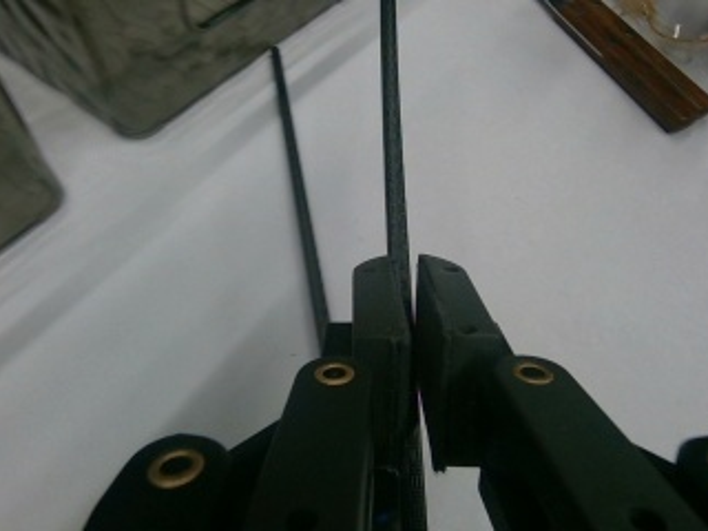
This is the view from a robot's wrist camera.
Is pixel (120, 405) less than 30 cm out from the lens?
Yes
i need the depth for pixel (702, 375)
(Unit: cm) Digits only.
17.9
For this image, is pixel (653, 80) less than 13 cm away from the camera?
No
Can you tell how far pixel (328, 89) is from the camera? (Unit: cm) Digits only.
22.1
